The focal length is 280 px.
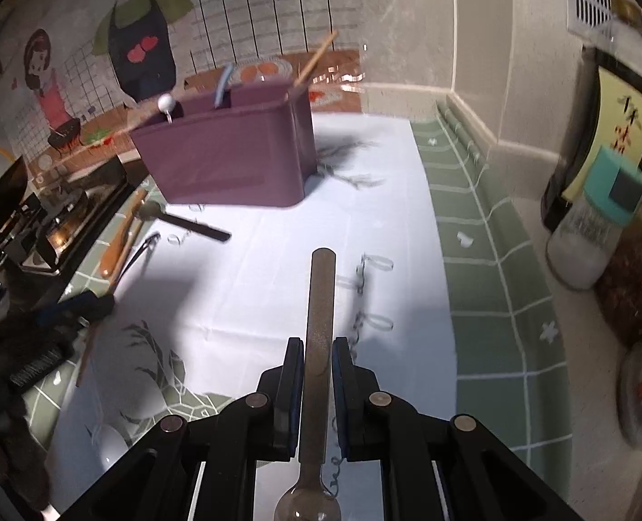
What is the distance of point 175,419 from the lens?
0.061 m

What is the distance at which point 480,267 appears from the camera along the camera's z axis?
19.3 cm

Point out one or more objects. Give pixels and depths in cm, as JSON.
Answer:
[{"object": "purple holder", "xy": [229, 153], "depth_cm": 22.4}]

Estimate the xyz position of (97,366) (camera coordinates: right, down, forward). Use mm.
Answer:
(-188, 86, 165)

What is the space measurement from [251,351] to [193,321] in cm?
5.5

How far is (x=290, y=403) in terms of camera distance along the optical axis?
73 millimetres

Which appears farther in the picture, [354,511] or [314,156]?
[314,156]

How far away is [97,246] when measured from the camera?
0.263 metres

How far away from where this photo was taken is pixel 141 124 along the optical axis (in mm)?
239

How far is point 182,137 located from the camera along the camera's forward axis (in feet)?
0.708

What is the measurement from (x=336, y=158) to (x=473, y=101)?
20.1 centimetres

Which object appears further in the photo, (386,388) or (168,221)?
(168,221)

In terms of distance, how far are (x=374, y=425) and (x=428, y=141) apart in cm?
36.5

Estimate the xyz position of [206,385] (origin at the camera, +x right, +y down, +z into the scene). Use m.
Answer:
(-0.073, 0.079, 0.155)

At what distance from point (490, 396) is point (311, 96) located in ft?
1.486

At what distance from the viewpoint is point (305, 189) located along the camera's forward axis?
28.0 centimetres

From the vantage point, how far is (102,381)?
0.156 m
